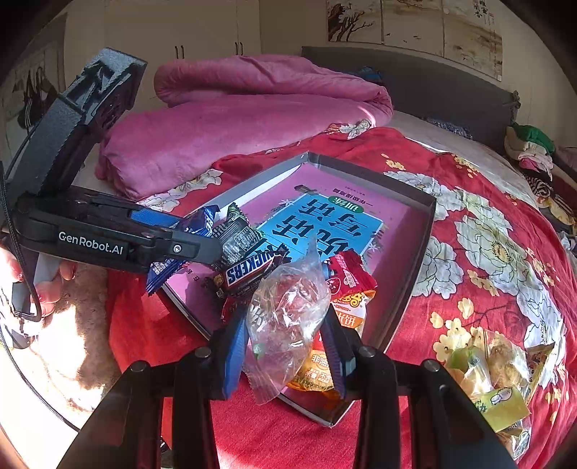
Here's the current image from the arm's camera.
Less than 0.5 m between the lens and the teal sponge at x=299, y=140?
There isn't a teal sponge in this view.
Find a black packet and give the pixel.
x=234, y=235
